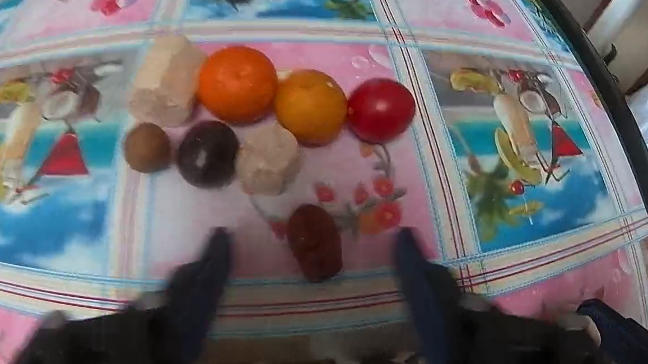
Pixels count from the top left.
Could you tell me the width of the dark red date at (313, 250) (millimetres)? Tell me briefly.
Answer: The breadth of the dark red date at (313, 250) is about 20 millimetres.
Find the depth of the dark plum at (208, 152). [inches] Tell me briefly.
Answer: In camera coordinates, the dark plum at (208, 152) has a depth of 5.1 inches.
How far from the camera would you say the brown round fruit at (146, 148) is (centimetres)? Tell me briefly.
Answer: The brown round fruit at (146, 148) has a depth from the camera of 12.8 centimetres.
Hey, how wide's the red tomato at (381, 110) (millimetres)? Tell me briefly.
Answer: The true width of the red tomato at (381, 110) is 31 millimetres.
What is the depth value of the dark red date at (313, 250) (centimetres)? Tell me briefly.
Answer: From the viewpoint of this photo, the dark red date at (313, 250) is 12.1 centimetres away.
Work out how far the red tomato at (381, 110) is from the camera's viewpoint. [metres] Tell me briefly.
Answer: From the lens, the red tomato at (381, 110) is about 0.146 metres away.
